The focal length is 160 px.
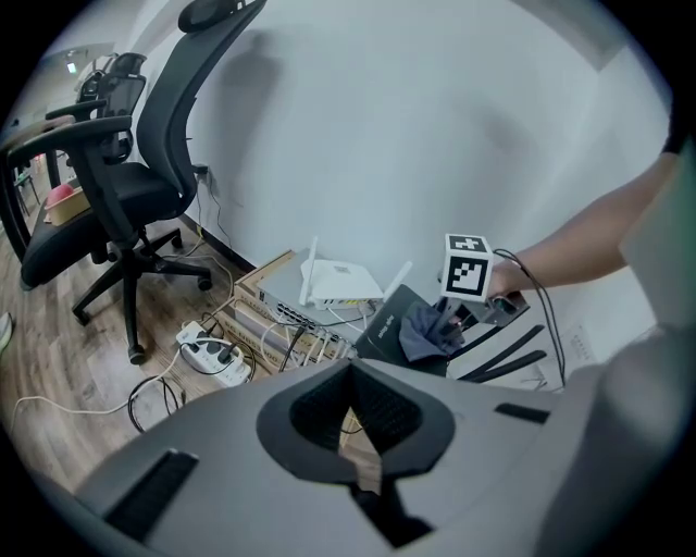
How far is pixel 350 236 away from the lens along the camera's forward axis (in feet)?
1.57

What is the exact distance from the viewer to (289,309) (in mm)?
296

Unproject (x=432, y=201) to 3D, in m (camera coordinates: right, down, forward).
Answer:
(0.208, -0.187, 0.358)

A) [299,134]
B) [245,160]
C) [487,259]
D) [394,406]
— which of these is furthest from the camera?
[245,160]

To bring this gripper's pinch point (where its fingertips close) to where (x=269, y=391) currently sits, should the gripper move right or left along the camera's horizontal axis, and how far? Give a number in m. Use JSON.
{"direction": "left", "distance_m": 0.045}

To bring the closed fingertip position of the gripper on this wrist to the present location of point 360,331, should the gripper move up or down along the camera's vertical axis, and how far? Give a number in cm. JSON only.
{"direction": "down", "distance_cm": 5.2}

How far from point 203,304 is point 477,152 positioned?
3.321 feet

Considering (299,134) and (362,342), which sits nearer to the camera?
(362,342)

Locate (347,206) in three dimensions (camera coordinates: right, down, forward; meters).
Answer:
(-0.001, -0.199, 0.435)

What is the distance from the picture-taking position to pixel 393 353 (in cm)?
24.6

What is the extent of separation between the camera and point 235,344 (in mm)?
379

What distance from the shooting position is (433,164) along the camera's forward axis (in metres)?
0.31

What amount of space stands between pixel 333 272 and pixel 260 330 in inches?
8.80

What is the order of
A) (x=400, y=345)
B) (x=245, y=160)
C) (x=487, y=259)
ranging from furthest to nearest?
(x=245, y=160), (x=400, y=345), (x=487, y=259)

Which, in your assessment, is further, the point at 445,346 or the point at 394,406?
the point at 445,346

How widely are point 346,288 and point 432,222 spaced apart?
278mm

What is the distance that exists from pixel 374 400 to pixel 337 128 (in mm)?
515

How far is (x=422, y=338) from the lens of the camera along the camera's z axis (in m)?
0.26

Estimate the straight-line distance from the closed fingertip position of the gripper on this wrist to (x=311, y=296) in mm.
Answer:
196

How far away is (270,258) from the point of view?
24.88 inches

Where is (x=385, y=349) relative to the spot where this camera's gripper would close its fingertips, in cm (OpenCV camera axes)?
(5.2, 6.2, 13.4)

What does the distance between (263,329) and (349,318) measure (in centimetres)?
20.7

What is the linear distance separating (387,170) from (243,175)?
508 mm

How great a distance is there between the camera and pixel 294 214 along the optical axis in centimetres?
50.2

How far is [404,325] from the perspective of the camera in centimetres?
28.5

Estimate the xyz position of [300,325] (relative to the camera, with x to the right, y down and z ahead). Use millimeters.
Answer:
(-90, 93, 301)

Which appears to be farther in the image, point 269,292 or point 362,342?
point 269,292
